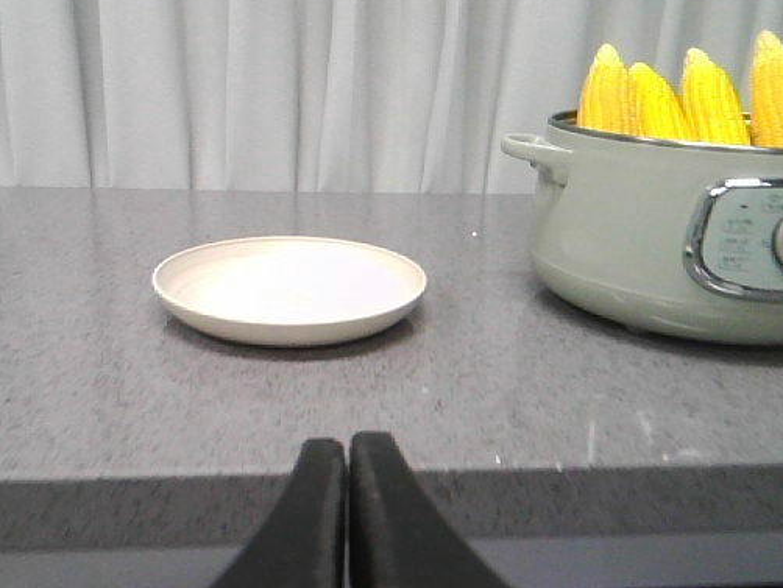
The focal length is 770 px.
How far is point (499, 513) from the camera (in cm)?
38.4
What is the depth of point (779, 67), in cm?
59.5
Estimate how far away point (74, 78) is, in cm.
90.4
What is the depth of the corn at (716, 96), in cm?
59.7
